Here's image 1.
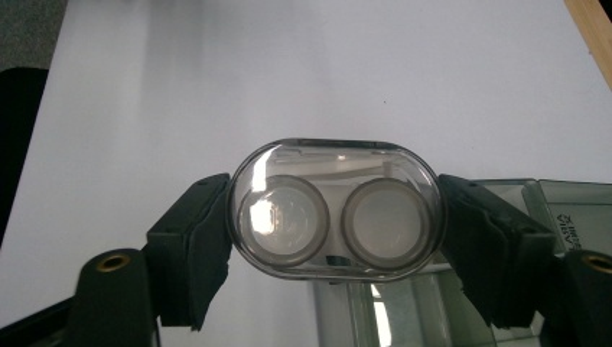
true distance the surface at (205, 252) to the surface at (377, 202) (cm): 4.5
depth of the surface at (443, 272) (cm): 20.7
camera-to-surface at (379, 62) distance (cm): 27.2
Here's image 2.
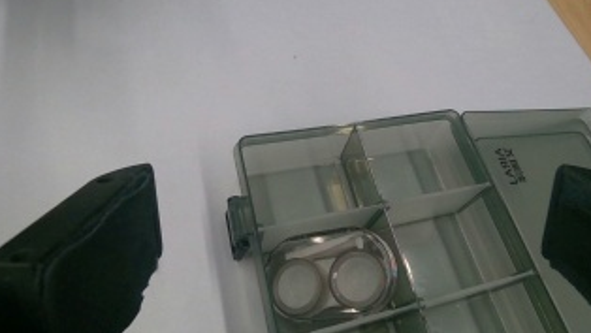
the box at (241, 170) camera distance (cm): 20.1
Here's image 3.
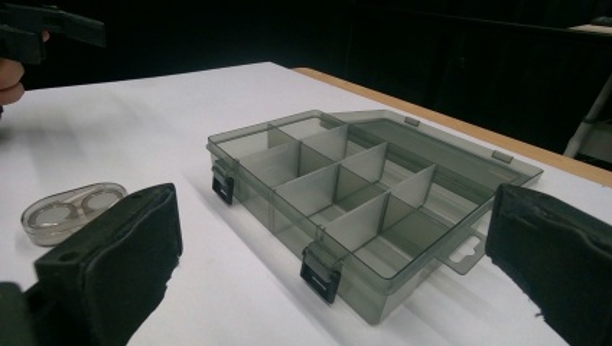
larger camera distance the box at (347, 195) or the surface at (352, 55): surface at (352, 55)
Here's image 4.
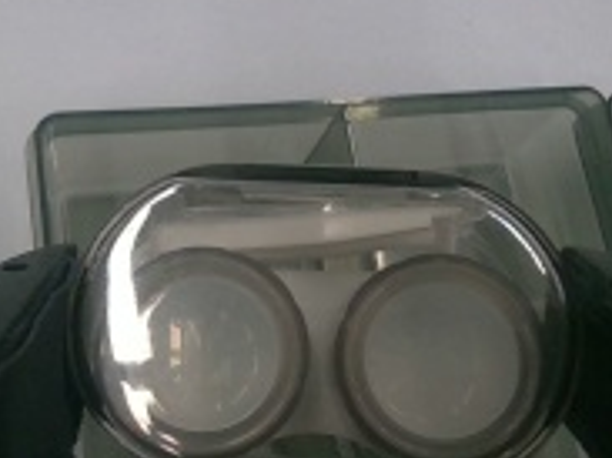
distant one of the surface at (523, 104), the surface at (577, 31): surface at (577, 31)
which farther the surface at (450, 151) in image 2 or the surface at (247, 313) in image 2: surface at (450, 151) in image 2
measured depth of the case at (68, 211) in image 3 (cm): 22.3
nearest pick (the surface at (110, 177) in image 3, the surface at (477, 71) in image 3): surface at (110, 177) in image 3
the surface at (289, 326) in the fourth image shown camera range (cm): 8.2
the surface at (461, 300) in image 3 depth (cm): 19.4
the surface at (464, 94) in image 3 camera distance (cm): 140.6
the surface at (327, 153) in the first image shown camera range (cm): 8.7
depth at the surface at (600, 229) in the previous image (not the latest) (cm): 6.1
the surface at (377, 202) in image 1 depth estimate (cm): 8.3
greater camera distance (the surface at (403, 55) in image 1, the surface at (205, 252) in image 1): surface at (403, 55) in image 1
